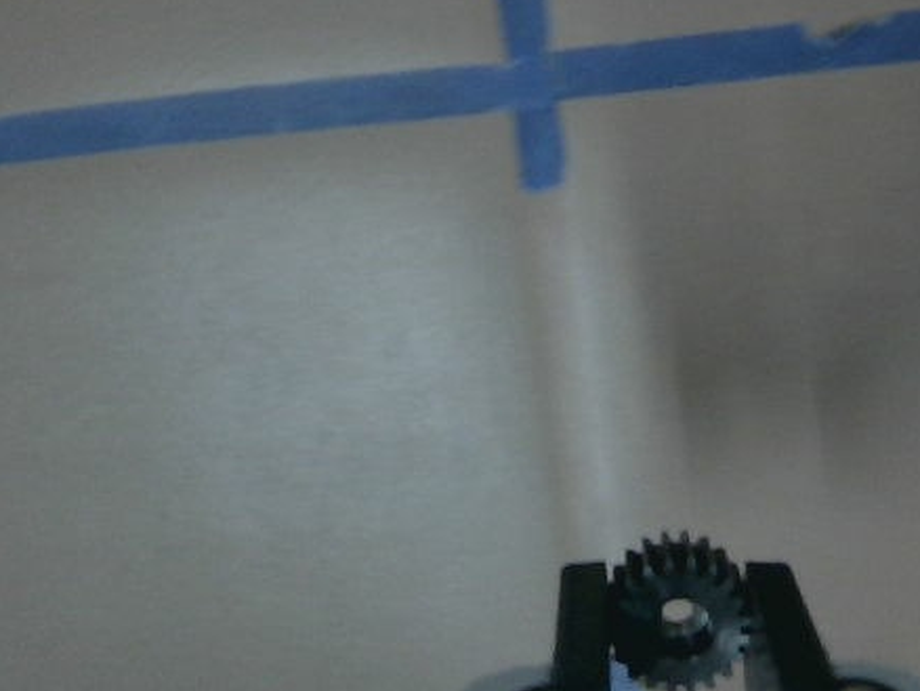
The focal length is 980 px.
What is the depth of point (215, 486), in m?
0.21
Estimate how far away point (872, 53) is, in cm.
19.3
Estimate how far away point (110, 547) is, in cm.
21.6
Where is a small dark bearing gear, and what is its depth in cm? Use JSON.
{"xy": [679, 614], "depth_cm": 15.5}
